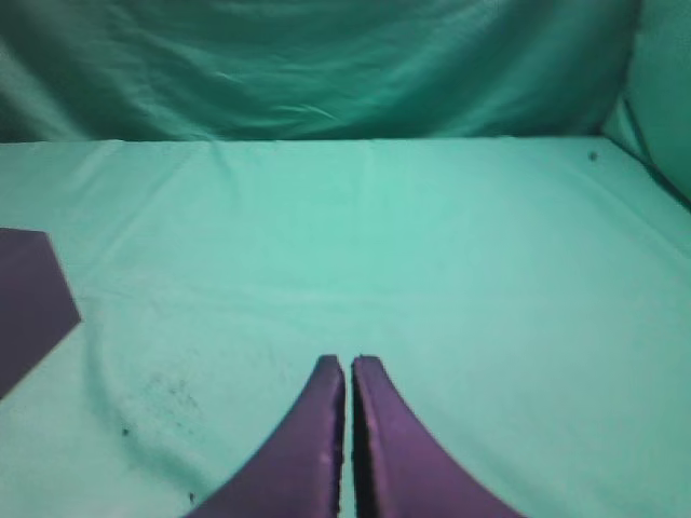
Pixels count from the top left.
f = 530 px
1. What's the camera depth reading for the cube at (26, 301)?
0.345 metres
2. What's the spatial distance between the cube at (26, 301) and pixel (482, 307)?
0.315 metres
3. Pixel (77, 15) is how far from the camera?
0.660 metres
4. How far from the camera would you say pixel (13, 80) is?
0.708 metres
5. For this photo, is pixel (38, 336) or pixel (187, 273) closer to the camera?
Pixel (38, 336)
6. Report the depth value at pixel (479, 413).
0.319 metres
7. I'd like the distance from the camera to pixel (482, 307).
0.403 metres
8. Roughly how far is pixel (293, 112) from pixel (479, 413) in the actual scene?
0.504 metres
